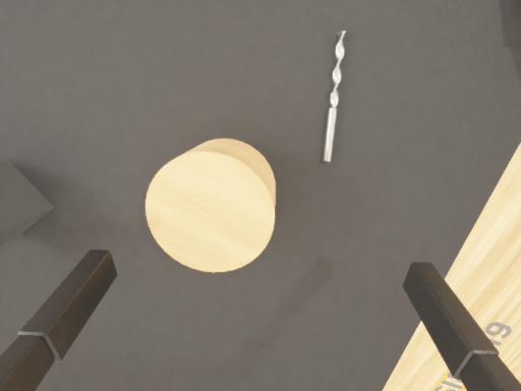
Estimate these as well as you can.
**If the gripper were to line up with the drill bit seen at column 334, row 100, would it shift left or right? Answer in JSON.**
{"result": "right"}

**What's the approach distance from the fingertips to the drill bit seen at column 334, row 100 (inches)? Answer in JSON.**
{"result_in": 2}

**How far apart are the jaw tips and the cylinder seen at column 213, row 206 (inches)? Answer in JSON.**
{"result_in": 1}

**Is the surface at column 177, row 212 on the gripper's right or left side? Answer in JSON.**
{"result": "left"}

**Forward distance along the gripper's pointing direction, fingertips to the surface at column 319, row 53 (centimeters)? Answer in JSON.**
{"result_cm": 6}

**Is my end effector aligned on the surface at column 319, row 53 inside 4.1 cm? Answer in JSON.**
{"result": false}

